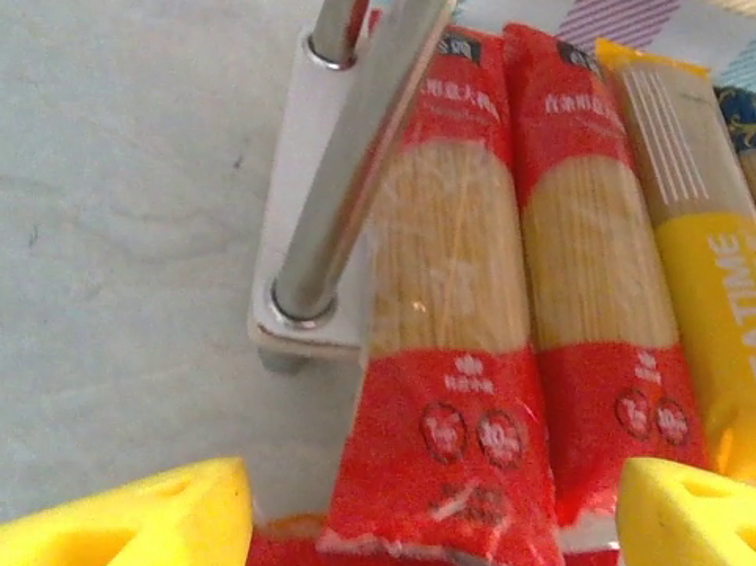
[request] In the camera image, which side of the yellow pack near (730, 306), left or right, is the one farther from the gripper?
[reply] Right
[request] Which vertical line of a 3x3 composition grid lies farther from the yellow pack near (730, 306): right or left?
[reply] Left
